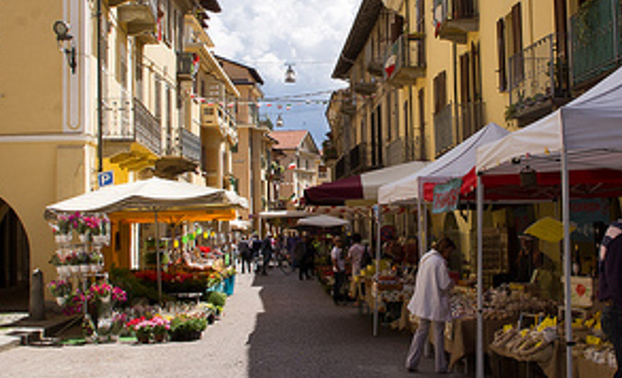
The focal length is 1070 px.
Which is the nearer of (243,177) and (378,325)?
(378,325)

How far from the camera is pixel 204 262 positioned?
98.5 feet

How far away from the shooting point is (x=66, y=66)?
2375cm

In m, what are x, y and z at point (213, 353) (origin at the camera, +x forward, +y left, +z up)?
(15.41, 1.37, -2.31)

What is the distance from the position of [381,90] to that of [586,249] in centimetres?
2654

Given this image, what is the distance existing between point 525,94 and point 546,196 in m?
4.71

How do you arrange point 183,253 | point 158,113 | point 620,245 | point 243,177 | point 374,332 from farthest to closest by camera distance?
point 243,177
point 158,113
point 183,253
point 374,332
point 620,245

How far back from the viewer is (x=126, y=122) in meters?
27.2

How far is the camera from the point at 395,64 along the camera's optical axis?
1320 inches

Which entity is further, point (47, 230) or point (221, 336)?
point (47, 230)

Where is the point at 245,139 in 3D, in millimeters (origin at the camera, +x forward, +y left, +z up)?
(79035, 4815, 3702)

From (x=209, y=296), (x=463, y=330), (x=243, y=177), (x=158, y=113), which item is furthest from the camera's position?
(x=243, y=177)

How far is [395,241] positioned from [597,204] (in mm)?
17557

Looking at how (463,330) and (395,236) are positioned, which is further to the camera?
(395,236)

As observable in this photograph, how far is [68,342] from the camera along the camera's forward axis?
17.2m

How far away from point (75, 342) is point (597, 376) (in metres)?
10.5

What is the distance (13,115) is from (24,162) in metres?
1.05

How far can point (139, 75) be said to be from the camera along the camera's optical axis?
32935mm

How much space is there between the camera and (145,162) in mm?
30652

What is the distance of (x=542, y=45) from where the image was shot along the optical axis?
17.9 metres

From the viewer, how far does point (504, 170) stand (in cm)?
1181

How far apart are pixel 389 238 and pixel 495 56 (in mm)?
9694

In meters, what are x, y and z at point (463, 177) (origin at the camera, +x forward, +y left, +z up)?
(12.09, -1.74, 0.13)
